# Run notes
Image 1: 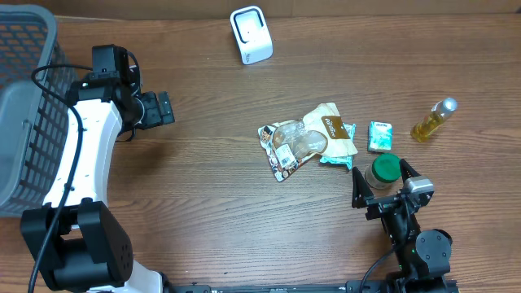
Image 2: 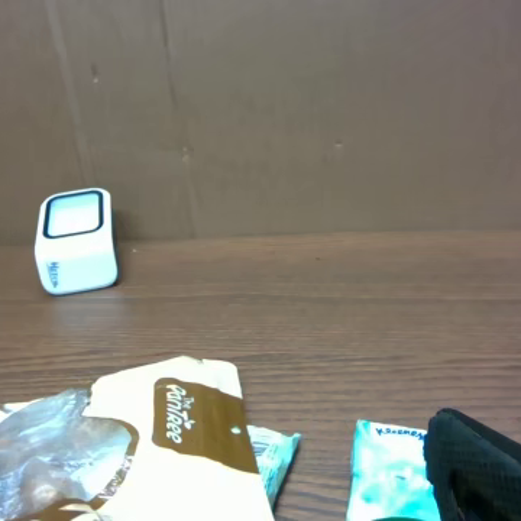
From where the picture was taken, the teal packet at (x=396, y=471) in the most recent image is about 10.2 in away.
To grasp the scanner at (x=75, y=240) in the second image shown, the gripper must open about 3.6 in.
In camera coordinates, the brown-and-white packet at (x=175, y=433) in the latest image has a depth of 10.8 in.
